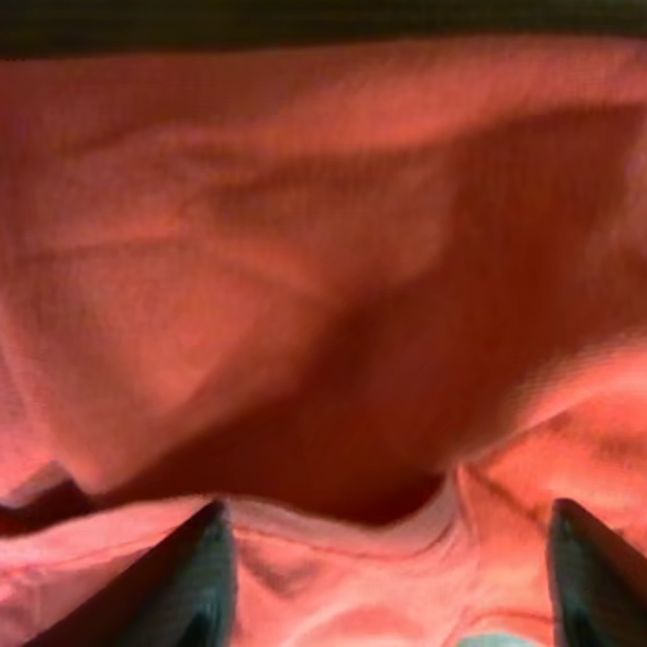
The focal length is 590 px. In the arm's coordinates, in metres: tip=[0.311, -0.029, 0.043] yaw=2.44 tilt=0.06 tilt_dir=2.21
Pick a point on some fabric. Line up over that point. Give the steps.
Fabric: at (403, 286)
Spot straight below the gripper: (385, 449)
Gap right in the picture ≈ 0.003 m
Gap up in the picture ≈ 0.029 m
Picture right, in the arm's axes = (cos(yaw), sin(yaw)) = (cos(2.44), sin(2.44)) = (-0.764, 0.645)
Picture up, in the arm's axes = (-sin(yaw), cos(yaw)) = (-0.645, -0.764)
Move = gap right × picture right + gap up × picture up = 0.003 × (-0.764, 0.645) + 0.029 × (-0.645, -0.764) = (-0.021, -0.020) m
Goal = tip + move = (0.311, -0.029) + (-0.021, -0.020) = (0.290, -0.049) m
Distance to move = √((-0.021)² + (-0.020)²) = 0.029 m
Lined up to begin with (within 0.02 m)? 0.029 ≥ 0.02, so no
